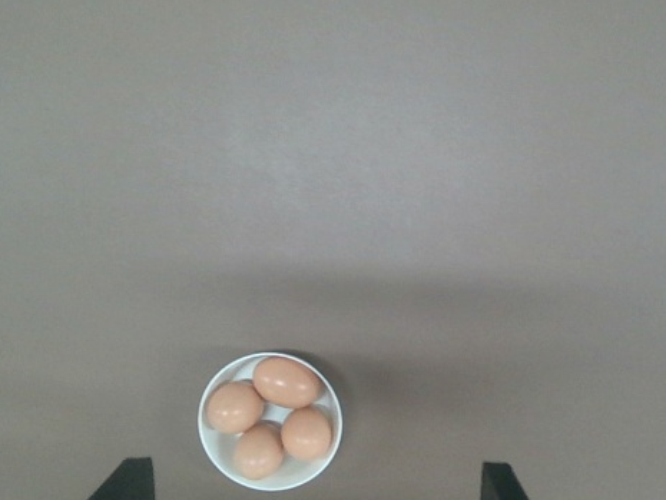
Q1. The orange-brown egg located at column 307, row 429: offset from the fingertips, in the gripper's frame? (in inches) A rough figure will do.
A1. 1 in to the left, 4 in down, 11 in forward

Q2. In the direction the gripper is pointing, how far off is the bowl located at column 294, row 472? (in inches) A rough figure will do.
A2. 11 in

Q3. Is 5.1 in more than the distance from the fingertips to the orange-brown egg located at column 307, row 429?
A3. no

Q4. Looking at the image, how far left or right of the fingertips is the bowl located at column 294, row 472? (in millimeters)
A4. 42 mm to the left

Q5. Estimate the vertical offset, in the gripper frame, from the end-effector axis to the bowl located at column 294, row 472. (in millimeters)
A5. 143 mm down

